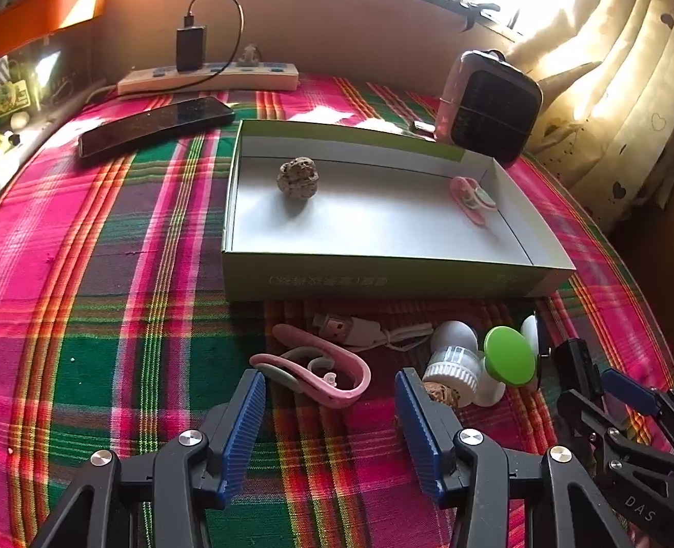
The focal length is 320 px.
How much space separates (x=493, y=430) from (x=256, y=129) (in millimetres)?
256

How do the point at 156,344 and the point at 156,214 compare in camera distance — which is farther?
the point at 156,214

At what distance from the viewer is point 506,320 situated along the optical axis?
0.188 meters

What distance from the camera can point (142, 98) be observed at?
1.038 feet

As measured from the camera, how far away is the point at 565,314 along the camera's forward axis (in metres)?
0.209

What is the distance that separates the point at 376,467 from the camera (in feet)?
0.382

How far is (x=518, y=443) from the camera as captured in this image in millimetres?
133

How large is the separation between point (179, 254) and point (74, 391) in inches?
3.82

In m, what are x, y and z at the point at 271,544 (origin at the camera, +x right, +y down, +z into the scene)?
(-0.025, 0.103, 0.087)

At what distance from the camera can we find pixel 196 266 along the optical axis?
163 millimetres

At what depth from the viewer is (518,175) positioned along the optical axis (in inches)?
14.65

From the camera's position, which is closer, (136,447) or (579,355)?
(136,447)

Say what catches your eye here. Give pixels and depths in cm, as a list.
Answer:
- pink clip (472,195): 24.3 cm
- shallow green-and-white box (380,280): 15.6 cm
- dark phone (154,123): 24.4 cm
- power strip (260,79): 35.7 cm
- white bottle (452,362): 12.9 cm
- walnut (298,177): 19.5 cm

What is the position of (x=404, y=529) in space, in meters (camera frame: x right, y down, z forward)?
(0.030, 0.106, 0.099)

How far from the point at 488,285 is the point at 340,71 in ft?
1.654

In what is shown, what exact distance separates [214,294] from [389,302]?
9.5 centimetres

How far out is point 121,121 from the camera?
0.243 metres

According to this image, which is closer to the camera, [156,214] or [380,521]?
[380,521]
